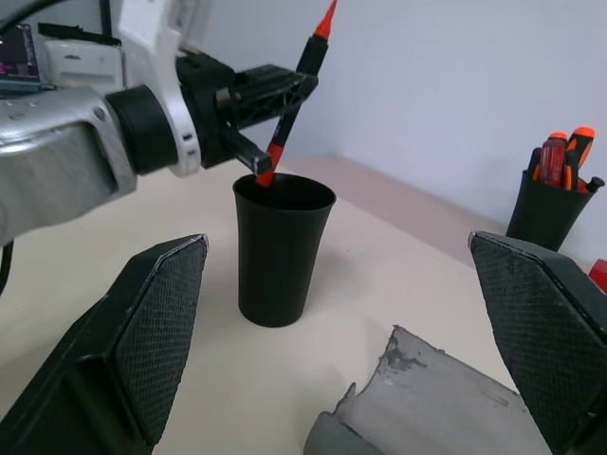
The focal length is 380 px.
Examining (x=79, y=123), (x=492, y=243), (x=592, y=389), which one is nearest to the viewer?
(x=592, y=389)

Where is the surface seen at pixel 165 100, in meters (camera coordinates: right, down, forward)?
(-0.068, -0.064, 0.189)

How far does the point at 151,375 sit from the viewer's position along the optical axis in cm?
6.7

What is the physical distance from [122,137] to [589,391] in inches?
7.86

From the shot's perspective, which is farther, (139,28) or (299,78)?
(299,78)

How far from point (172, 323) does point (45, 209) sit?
0.14m

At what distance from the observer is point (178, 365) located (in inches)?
3.15

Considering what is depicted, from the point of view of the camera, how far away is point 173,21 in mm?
177

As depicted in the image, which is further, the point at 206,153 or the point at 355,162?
the point at 355,162

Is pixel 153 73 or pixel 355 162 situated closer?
pixel 153 73

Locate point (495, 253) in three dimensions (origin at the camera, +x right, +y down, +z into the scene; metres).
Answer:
(0.046, 0.006, 0.088)

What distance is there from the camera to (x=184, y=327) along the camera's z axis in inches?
3.30

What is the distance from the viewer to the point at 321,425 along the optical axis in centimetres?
20.7

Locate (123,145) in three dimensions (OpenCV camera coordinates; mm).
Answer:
(-88, -41, 187)

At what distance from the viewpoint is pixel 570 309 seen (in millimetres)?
64

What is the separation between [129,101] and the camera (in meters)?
0.19

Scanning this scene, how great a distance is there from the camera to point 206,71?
20.1 cm

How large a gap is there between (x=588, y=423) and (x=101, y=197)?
20.3cm

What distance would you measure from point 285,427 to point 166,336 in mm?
193

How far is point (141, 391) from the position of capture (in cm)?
6.3

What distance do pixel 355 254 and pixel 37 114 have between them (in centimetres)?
34.8

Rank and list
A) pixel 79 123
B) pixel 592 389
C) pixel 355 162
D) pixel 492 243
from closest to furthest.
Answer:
pixel 592 389 < pixel 492 243 < pixel 79 123 < pixel 355 162

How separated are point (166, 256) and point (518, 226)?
1.665 feet
